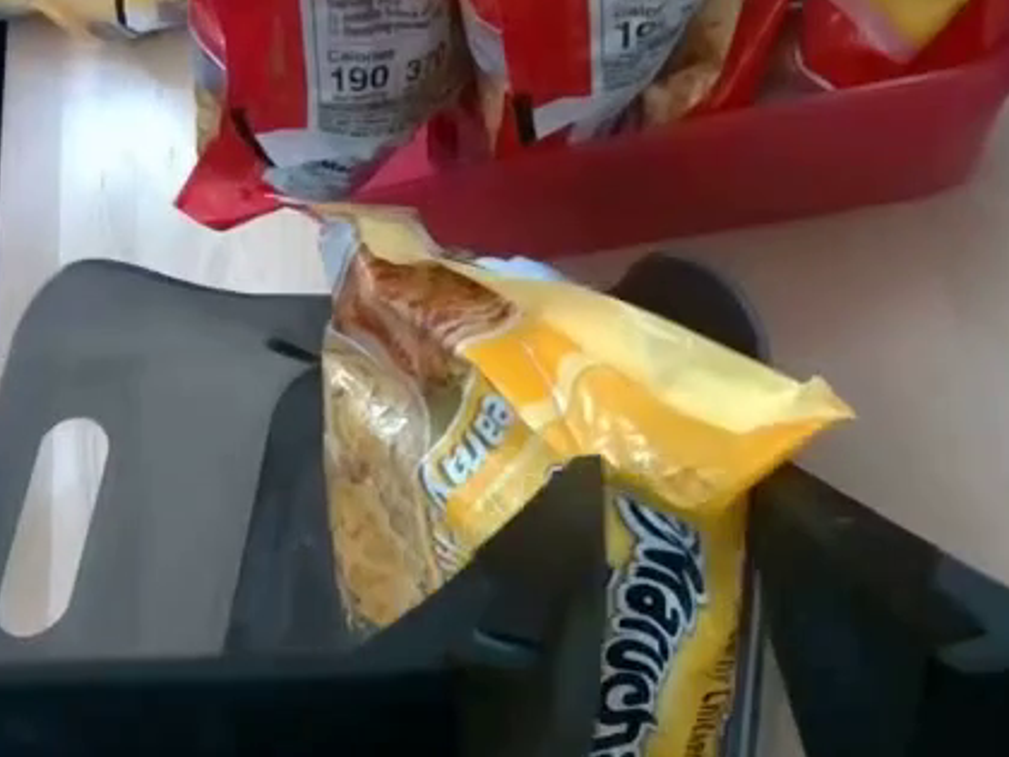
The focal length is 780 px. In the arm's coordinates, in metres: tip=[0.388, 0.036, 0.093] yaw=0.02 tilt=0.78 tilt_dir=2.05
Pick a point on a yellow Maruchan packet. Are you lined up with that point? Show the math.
Yellow Maruchan packet: pixel (551, 392)
Spot straight below the gripper: (691, 499)
Error right in the image ≈ -0.018 m
Error up in the image ≈ 0.014 m
Image right, in the arm's axes = (cos(yaw), sin(yaw)) = (cos(0.02), sin(0.02)) = (1.000, 0.020)
Image up, in the arm's axes = (-sin(yaw), cos(yaw)) = (-0.020, 1.000)
Move = error right × image right + error up × image up = -0.018 × (1.000, 0.020) + 0.014 × (-0.020, 1.000) = (-0.018, 0.014) m
New position = tip + move = (0.388, 0.036) + (-0.018, 0.014) = (0.370, 0.050) m
Length of the move = √((-0.018)² + 0.014²) = 0.023 m
Lined up (within 0.02 m)? 0.023 ≥ 0.02, so no
